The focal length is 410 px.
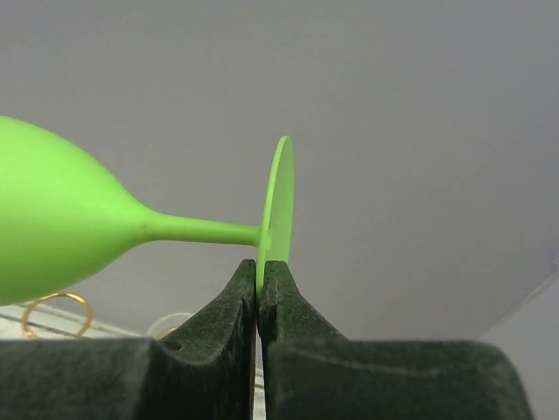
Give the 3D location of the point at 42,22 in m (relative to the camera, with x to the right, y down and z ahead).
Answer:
(-0.216, -0.171, 0.368)

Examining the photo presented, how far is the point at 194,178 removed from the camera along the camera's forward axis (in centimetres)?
46.0

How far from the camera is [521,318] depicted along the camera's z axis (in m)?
0.524

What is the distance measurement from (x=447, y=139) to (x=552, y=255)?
0.711 feet

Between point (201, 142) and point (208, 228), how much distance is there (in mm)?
292

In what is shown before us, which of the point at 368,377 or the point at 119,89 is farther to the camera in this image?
the point at 119,89

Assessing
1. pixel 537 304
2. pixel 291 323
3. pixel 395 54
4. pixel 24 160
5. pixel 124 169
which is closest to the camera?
pixel 291 323

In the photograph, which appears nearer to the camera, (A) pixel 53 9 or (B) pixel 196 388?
(B) pixel 196 388

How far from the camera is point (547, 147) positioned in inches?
15.42

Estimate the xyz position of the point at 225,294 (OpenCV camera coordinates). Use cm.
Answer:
(-1.4, 2.2, 10.7)

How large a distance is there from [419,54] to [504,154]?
0.140 metres

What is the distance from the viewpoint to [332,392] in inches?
1.24

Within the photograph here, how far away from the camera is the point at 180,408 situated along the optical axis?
3.8 cm

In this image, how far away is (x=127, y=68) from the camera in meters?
0.386

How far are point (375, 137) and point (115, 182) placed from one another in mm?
298

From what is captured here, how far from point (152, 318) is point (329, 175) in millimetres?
387

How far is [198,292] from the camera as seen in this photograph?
589mm

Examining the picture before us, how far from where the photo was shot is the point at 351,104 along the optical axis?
1.263ft

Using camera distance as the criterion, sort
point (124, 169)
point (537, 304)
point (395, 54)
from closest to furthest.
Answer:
point (395, 54)
point (124, 169)
point (537, 304)

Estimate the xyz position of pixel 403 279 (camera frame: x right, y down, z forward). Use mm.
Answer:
(163, 91, 530)

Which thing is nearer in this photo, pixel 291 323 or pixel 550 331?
pixel 291 323

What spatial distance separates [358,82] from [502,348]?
0.418 meters

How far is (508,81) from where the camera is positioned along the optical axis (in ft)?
1.169
